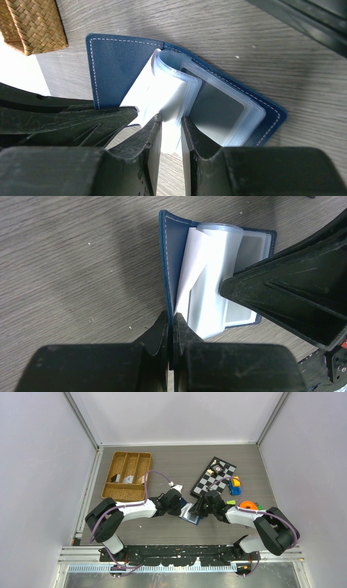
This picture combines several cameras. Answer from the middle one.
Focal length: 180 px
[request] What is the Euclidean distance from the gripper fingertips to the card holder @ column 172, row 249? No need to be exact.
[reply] approx. 6 centimetres
